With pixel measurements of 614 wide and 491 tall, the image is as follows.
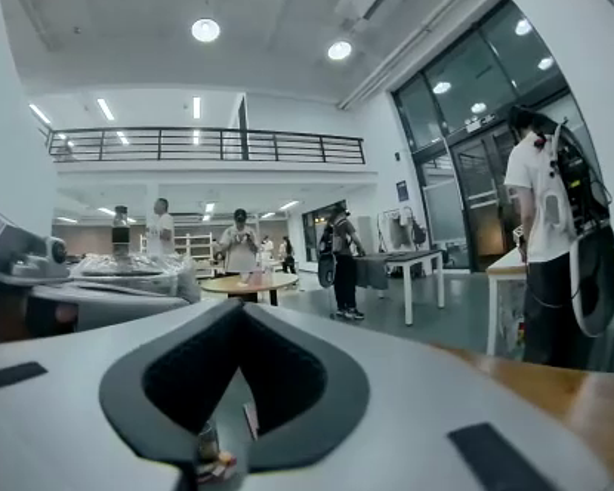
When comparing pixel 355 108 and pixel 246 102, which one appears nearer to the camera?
pixel 246 102

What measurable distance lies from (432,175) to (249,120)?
4203mm

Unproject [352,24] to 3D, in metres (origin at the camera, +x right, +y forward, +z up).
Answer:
(1.310, 3.429, 4.521)

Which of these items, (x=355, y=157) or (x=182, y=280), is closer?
(x=182, y=280)

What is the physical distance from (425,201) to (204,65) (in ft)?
18.761

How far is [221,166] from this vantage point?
12.211 ft

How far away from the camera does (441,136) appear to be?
409.8 centimetres

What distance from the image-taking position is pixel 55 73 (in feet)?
6.252

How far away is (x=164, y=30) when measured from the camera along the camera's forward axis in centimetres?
260.2

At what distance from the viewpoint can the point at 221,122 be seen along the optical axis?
5.859 metres

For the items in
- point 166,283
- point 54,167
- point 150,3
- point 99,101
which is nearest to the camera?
point 166,283

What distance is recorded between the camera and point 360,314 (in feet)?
9.771

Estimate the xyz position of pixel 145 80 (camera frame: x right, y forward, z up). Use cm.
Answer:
(-328.1, 303.9, 341.6)

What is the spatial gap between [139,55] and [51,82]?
2.310 m

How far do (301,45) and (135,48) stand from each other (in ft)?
12.717

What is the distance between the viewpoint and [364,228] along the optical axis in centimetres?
567.9

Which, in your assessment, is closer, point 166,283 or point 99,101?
point 166,283

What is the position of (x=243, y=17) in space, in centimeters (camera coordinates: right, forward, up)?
(-99.9, 289.4, 452.2)

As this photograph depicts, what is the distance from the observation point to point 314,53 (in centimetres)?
425.3

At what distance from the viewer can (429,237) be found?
4816mm

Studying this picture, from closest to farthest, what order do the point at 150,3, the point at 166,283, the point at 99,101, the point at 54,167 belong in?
the point at 166,283 < the point at 54,167 < the point at 150,3 < the point at 99,101

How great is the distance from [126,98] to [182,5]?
307.4 centimetres

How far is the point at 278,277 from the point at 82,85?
223.96 inches
